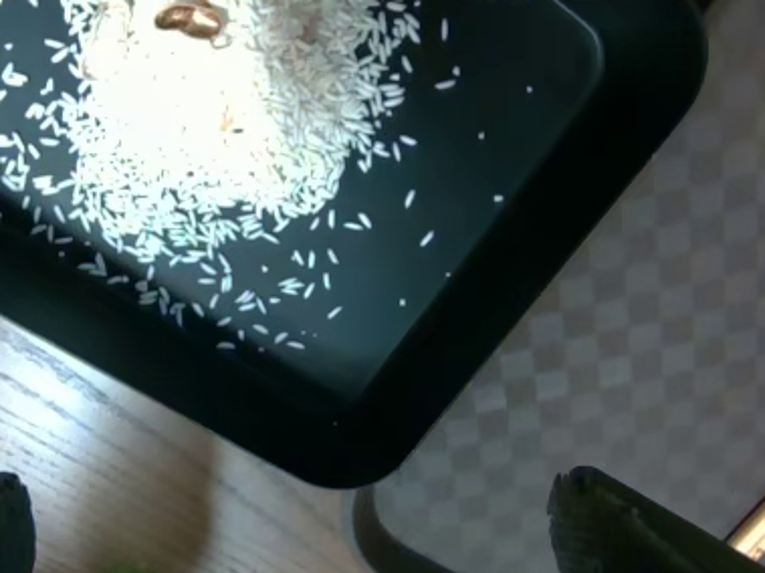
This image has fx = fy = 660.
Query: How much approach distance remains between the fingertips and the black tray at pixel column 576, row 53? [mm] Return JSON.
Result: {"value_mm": 158}
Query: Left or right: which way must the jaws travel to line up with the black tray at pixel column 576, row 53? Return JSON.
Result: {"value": "right"}
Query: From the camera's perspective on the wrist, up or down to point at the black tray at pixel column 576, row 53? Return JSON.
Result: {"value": "up"}
